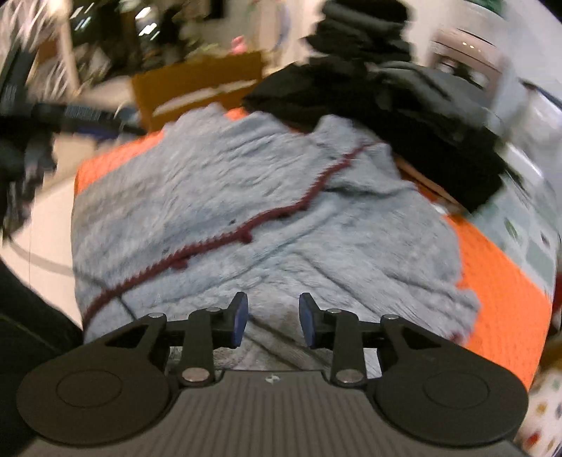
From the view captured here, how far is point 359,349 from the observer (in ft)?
0.221

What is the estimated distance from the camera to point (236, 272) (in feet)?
0.917

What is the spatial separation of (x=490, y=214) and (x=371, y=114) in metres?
0.321

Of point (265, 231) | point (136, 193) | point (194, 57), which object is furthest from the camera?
point (194, 57)

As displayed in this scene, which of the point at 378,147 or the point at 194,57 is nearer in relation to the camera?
the point at 378,147

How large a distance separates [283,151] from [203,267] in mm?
247

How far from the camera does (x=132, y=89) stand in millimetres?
491

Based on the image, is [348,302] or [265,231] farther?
[265,231]

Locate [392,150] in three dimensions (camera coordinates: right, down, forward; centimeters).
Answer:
(20.3, -14.4, 39.8)

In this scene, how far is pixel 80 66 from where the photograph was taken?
6.529ft

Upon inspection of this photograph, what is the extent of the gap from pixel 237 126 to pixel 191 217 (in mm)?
222

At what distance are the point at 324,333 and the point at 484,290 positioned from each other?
347 mm

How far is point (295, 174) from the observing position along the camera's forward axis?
360 millimetres

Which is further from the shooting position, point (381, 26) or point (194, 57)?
point (194, 57)

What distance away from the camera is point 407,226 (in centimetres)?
31.6

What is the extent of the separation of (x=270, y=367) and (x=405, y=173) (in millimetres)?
408

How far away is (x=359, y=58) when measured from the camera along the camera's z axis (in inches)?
18.37

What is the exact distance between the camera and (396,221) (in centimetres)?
32.9

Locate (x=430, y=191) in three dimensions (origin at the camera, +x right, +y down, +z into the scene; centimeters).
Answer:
(28.6, -8.0, 41.1)

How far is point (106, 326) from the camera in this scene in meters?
0.218

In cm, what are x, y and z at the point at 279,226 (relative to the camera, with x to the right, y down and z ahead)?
(0.7, -1.0, 31.1)

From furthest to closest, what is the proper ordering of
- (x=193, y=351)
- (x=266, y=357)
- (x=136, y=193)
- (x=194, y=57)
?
(x=194, y=57)
(x=136, y=193)
(x=266, y=357)
(x=193, y=351)

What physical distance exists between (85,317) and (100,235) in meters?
0.119
